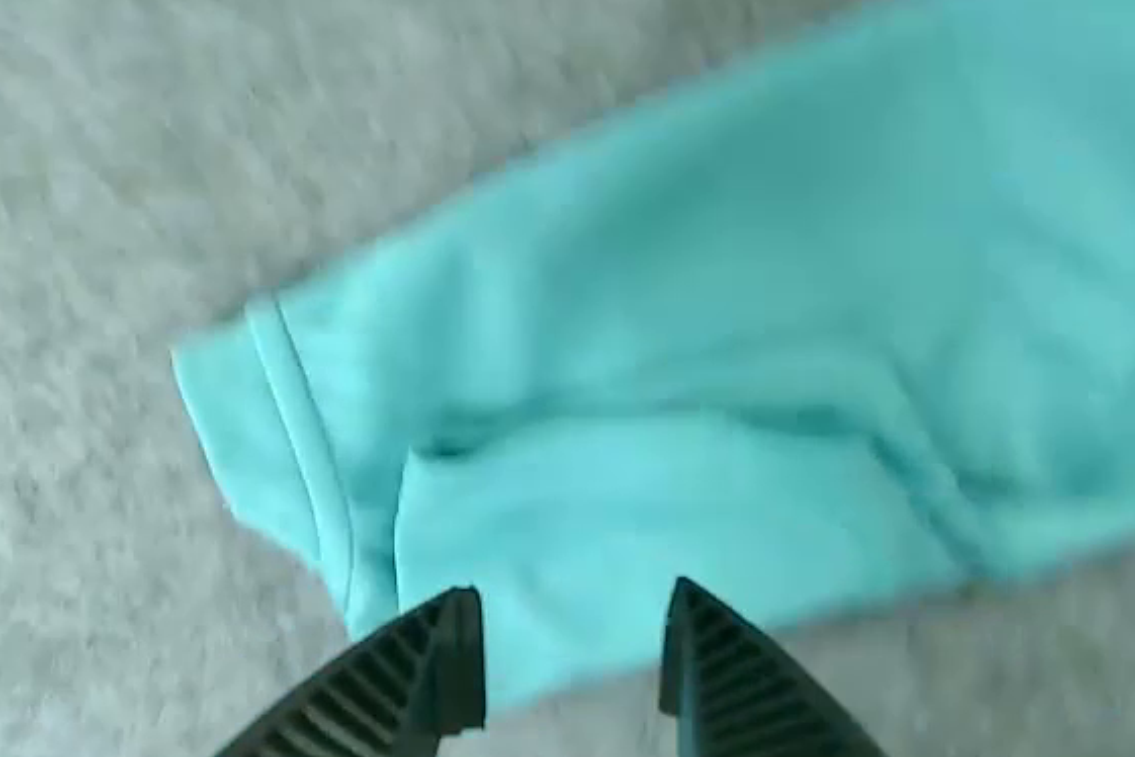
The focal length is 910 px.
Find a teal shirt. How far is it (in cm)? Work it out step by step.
Location: (701, 383)
Opposite edges: (655, 102), (819, 612)
Apparent size = sqrt((819 - 655)^2 + (612 - 102)^2) = 536 px
True size ≈ 12.5 cm
Distance from the camera = focal length * true size / apparent size = 910 * 12.5 / 536 = 21.2 cm
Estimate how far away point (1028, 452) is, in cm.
21.2
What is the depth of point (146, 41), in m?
0.23
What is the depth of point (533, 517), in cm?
21.8
